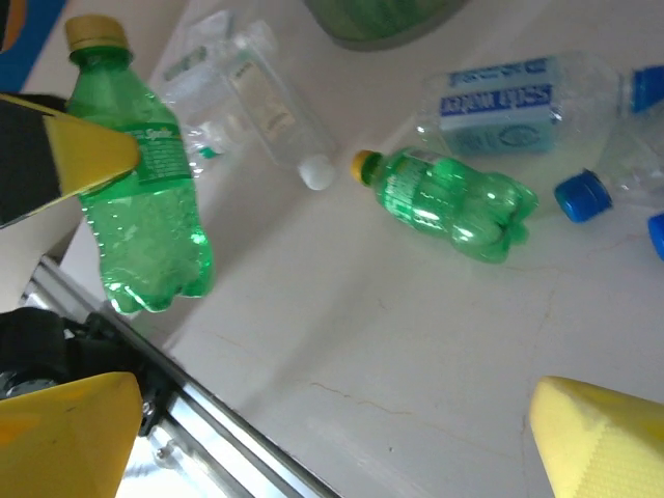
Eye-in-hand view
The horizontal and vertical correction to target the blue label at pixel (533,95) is 13.6 centimetres right and 4.1 centimetres up.
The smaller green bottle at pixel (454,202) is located 21.8 centimetres from the end effector's fingertips.
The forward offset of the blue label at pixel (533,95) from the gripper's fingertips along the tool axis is 22.7 centimetres.
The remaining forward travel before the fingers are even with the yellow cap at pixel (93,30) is 17.0 centimetres.
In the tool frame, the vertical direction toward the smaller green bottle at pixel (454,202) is down.
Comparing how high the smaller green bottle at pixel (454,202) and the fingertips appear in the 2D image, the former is higher.
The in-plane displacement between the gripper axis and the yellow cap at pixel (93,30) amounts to 12.6 centimetres left and 7.9 centimetres up.
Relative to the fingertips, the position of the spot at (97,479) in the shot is lower.
